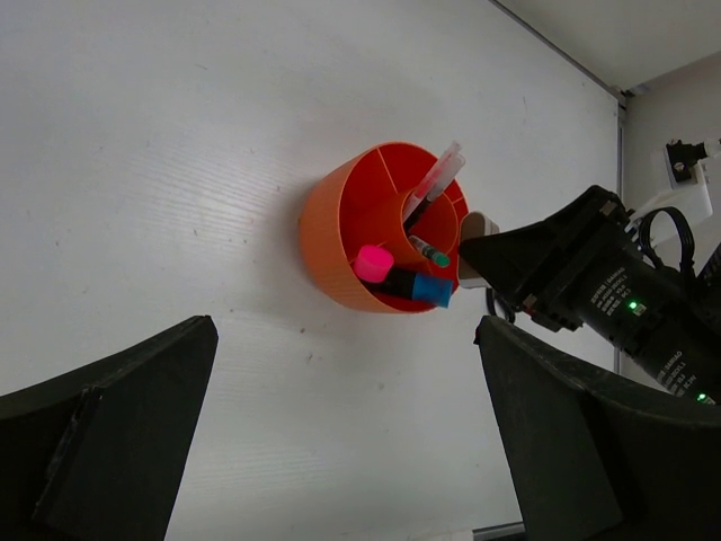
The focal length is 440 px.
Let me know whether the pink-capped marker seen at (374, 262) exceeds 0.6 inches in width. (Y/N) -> Y
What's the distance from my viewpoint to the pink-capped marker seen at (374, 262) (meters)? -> 0.314 meters, roughly.
